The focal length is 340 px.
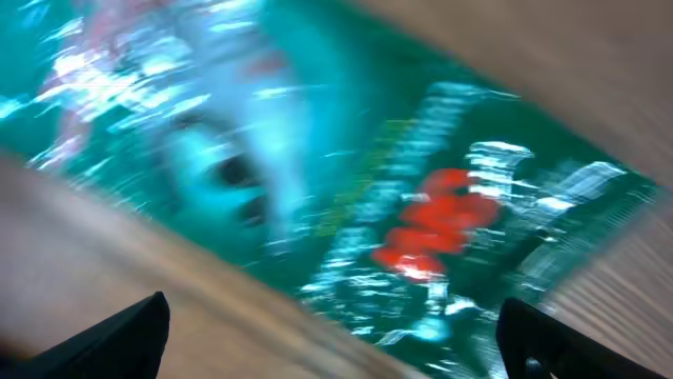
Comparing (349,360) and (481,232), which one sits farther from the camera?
(349,360)

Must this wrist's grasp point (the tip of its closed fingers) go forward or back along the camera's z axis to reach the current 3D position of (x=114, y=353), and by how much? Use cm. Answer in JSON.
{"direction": "back", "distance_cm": 2.3}

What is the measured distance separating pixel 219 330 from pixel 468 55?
7.43 inches

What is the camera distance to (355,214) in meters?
0.170

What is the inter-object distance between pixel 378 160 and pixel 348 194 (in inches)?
0.85

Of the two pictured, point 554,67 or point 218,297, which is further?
point 218,297

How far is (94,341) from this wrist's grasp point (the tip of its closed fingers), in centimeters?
5.5

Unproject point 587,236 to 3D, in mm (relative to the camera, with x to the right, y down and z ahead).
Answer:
(131, 25, 174)

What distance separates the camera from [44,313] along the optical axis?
0.186 m

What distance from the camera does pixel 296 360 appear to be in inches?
7.64

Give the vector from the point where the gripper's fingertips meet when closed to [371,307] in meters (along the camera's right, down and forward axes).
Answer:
(0.021, 0.030, 0.090)

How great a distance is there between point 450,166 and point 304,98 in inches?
3.01

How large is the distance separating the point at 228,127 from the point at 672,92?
205 mm

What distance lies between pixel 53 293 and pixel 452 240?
215 millimetres

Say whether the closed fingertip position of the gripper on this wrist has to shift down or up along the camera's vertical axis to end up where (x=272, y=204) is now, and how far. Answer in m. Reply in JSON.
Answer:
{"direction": "up", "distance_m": 0.027}

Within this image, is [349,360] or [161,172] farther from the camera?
[349,360]

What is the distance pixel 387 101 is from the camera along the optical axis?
156mm

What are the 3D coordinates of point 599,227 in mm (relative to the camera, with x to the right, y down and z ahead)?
(137, 20, 173)

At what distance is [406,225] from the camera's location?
172mm

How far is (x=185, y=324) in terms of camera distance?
18.8 cm

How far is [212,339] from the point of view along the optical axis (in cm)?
19.0

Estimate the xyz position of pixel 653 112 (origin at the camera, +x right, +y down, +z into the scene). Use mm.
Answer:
(150, -36, 158)

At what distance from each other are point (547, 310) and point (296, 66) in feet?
0.602

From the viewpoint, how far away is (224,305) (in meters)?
0.184

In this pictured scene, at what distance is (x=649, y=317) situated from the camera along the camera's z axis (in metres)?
0.187
